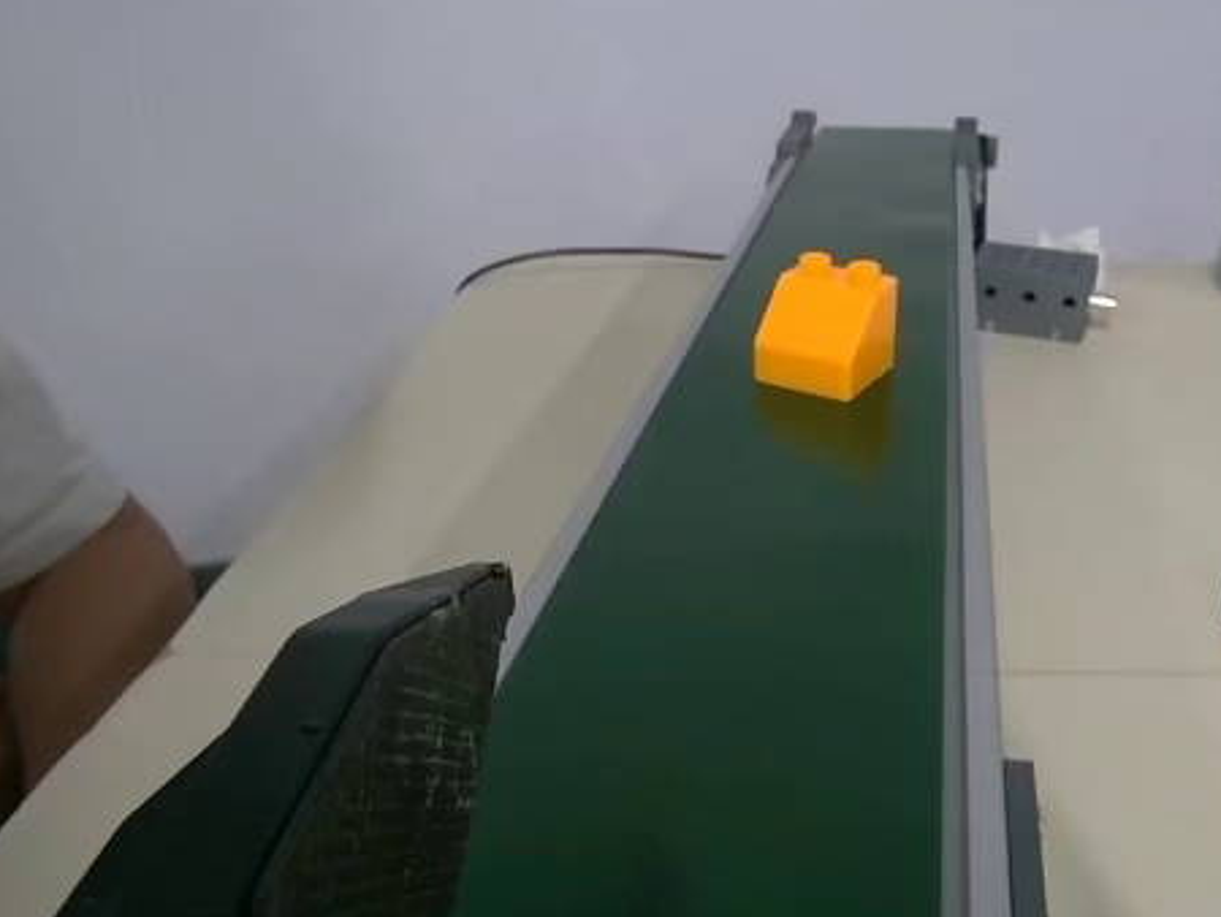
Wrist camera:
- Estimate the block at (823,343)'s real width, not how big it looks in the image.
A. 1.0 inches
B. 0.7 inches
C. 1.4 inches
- C
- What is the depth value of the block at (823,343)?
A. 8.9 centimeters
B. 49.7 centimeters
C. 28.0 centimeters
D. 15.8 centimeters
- C
